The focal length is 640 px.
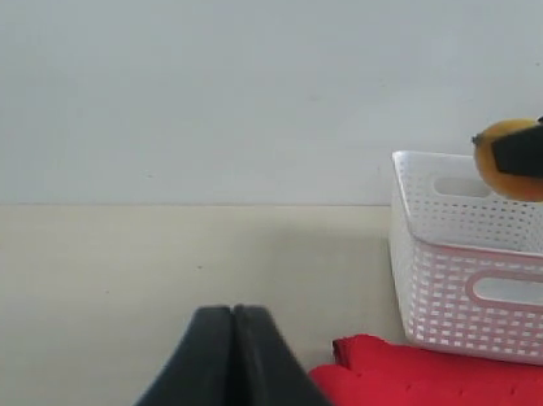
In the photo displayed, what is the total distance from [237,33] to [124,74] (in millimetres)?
126

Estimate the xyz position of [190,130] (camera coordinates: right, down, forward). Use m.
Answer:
(-0.089, -0.080, 0.693)

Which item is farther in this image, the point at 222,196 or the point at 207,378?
the point at 222,196

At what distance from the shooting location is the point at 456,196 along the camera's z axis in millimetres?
611

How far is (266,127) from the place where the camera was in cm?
69.7

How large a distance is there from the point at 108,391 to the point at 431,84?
44.9cm

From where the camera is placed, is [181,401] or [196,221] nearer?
[181,401]

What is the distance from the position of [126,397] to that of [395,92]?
1.376ft

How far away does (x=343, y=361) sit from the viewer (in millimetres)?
477

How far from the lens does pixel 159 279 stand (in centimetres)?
59.3

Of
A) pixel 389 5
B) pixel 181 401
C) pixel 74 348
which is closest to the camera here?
pixel 181 401

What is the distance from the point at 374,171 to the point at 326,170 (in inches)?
2.14

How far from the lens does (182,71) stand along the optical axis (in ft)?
2.166

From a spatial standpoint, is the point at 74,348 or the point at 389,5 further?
the point at 389,5

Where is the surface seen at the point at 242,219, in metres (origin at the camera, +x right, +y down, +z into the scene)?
(-0.033, 0.019, 0.712)

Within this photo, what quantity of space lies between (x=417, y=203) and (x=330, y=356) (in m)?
0.192

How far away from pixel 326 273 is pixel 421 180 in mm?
124

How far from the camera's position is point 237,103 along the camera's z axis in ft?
2.234

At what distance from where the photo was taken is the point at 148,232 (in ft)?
2.212

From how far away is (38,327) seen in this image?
0.520 metres

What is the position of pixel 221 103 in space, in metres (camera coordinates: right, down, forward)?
(-0.054, -0.107, 0.680)

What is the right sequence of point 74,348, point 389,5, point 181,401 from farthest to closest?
point 389,5, point 74,348, point 181,401

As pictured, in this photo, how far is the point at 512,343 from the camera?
0.472 meters
